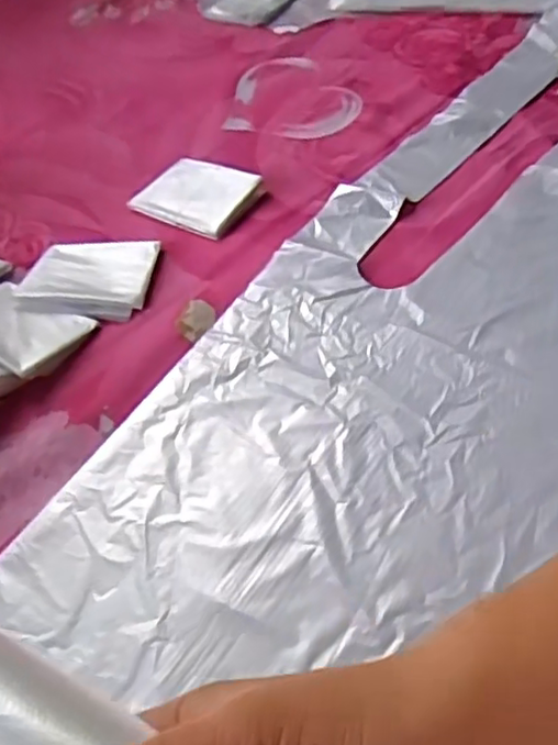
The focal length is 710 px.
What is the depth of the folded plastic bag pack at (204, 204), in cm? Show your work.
Edge pixels: (127, 205), (264, 192)
Actual size: about 10.2 cm
Apparent size = sqrt((264 - 127)^2 + (205 - 192)^2) = 138 px
Distance from the camera = focal length * actual size / apparent size = 710 * 10.2 / 138 = 52.5 cm
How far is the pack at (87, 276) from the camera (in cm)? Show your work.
Edge pixels: (15, 285), (149, 284)
Actual size: about 9.1 cm
Apparent size = sqrt((149 - 15)^2 + (285 - 284)^2) = 134 px
Distance from the camera = focal length * actual size / apparent size = 710 * 9.1 / 134 = 48.2 cm
